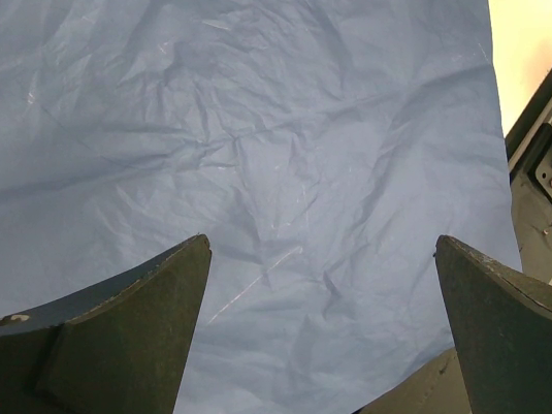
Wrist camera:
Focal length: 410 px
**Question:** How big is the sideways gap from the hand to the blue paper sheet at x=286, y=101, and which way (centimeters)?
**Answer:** 3.0 centimeters to the left

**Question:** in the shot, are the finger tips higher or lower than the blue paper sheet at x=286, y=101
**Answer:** lower

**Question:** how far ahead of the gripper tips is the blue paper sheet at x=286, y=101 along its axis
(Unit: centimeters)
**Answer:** 18.1 centimeters

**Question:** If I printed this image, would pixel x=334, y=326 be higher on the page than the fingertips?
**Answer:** no

